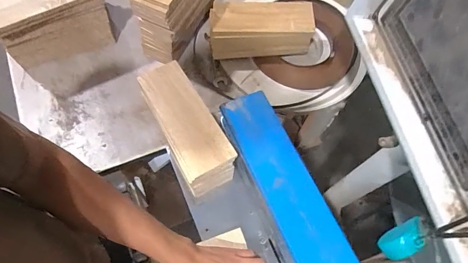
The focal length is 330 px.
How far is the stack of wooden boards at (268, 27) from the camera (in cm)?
83.6
